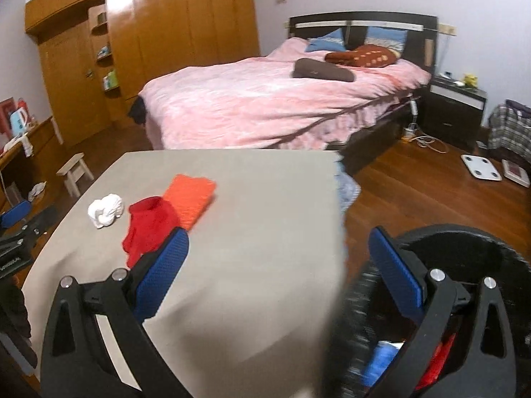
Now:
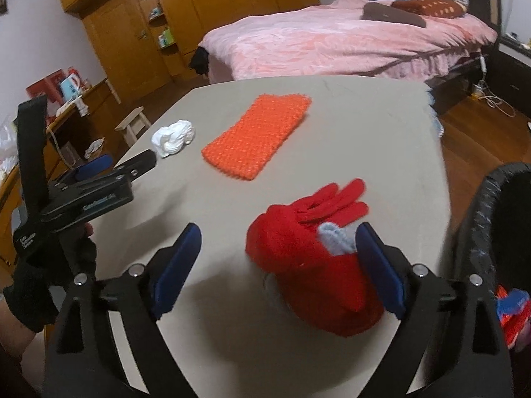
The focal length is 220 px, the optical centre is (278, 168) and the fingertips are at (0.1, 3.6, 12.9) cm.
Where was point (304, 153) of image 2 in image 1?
[210, 235]
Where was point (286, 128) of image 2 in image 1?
[195, 211]
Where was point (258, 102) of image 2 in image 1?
[174, 183]
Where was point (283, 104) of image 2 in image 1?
[194, 187]
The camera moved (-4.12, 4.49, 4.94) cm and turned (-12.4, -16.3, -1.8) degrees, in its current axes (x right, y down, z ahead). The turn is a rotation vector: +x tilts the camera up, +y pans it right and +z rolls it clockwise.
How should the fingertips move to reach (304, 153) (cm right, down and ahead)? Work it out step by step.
Match in image 1: (210, 235)
Lens distortion: too large to triangulate
Depth ≈ 26.3 cm
Right of the camera = (x − centre x) × depth / focal length = (304 − 278) × 26.3 / 220 = 3.1 cm
Down from the camera = (y − centre y) × depth / focal length = (153 − 168) × 26.3 / 220 = -1.8 cm
From the fingertips = (right, down, depth) − fingertips = (3.1, -1.8, 26.3) − (0.1, 3.6, 12.9) = (3.0, -5.4, 13.4) cm
If I closed now, would that point be between the fingertips? no
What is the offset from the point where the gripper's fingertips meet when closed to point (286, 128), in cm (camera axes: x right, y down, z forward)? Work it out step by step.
Match in image 1: (195, 211)
Lens distortion: too large to triangulate
Depth ≈ 27.6 cm
Right of the camera = (x − centre x) × depth / focal length = (286 − 278) × 27.6 / 220 = 1.0 cm
Down from the camera = (y − centre y) × depth / focal length = (128 − 168) × 27.6 / 220 = -5.0 cm
From the fingertips = (right, down, depth) − fingertips = (1.0, -5.0, 27.6) − (0.1, 3.6, 12.9) = (0.9, -8.6, 14.7) cm
If I closed now, would that point be between the fingertips? no
